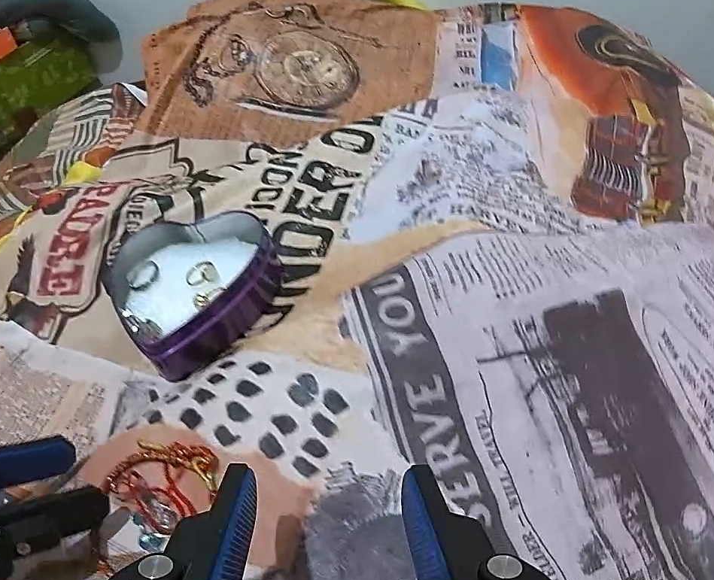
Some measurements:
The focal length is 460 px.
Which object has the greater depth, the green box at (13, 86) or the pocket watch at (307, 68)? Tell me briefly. The green box, I'd say.
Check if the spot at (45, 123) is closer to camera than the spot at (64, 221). no
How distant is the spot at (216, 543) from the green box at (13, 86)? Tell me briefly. Best guess: 1641 millimetres.
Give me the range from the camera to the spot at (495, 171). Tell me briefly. Around 326 millimetres.
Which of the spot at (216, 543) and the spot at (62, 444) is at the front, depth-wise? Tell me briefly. The spot at (216, 543) is nearer.
